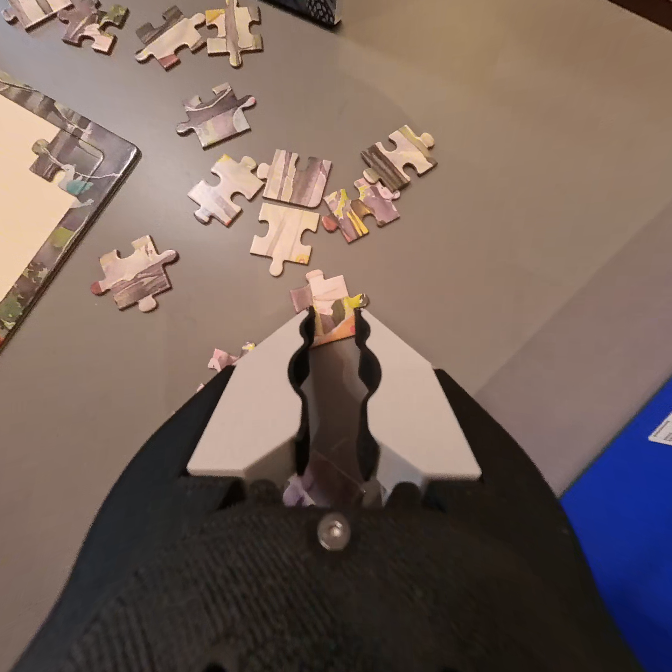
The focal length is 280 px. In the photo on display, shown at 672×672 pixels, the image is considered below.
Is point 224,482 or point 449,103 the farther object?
point 449,103

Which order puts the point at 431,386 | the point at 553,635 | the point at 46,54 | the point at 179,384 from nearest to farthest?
the point at 553,635
the point at 431,386
the point at 179,384
the point at 46,54

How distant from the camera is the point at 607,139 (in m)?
0.167

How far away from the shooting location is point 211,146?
0.169m

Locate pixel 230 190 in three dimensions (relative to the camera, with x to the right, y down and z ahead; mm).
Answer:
(-61, -85, 164)

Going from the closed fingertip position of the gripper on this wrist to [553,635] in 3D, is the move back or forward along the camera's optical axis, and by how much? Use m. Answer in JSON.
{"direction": "back", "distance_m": 0.113}

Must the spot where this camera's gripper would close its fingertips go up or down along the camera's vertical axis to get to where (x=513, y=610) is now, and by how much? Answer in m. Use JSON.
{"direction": "down", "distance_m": 0.055}

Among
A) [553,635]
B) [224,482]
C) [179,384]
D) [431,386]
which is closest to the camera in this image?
[553,635]

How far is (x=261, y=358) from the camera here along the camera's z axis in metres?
0.097

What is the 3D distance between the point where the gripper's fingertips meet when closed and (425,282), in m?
0.053

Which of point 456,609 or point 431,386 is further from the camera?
point 431,386

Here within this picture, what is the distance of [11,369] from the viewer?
15.3 cm

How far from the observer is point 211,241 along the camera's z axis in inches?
6.38

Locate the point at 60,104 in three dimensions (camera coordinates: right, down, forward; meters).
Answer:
(-0.168, -0.141, 0.172)

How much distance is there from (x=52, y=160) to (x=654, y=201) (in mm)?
352

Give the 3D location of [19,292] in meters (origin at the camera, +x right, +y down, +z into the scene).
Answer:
(-0.176, -0.024, 0.157)

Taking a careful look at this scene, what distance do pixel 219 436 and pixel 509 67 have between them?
0.255 meters

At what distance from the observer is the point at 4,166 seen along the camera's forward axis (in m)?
0.168

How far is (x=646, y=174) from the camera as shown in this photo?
0.164 m

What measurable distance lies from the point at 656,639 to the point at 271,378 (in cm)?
13.4

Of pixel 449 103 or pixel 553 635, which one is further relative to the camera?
pixel 449 103

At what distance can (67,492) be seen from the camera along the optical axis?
14.5 centimetres

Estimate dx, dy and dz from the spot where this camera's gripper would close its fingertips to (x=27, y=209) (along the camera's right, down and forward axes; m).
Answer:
(-0.180, -0.059, 0.011)

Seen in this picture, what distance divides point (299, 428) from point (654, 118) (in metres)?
0.269

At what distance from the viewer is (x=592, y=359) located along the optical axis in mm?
152

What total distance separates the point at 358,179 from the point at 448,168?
5.4 cm

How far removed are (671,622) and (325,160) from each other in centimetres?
23.0
